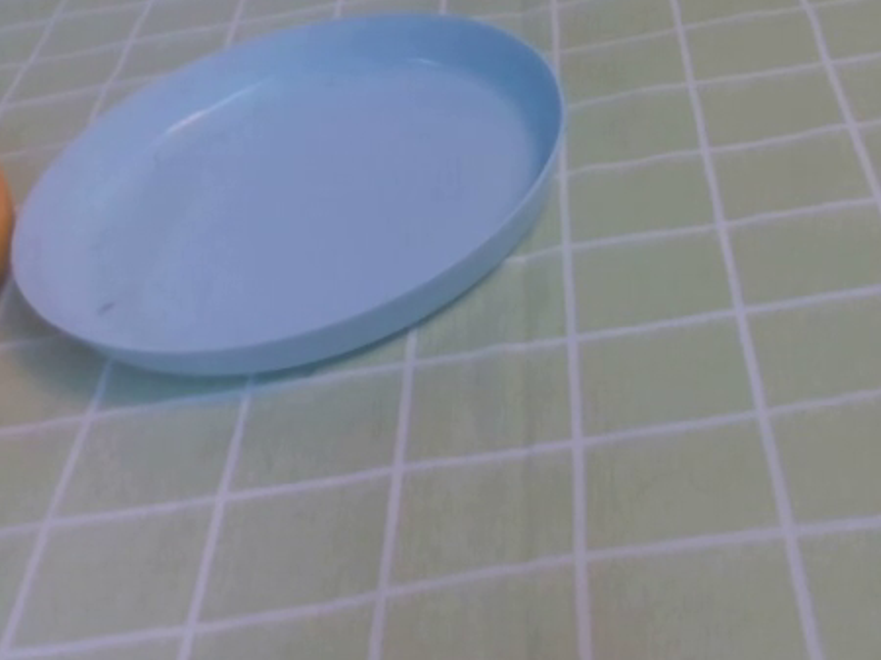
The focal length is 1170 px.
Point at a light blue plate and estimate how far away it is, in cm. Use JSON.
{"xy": [292, 183], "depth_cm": 40.7}
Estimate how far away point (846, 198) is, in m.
0.36
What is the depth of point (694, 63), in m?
0.43
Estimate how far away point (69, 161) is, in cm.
41.5
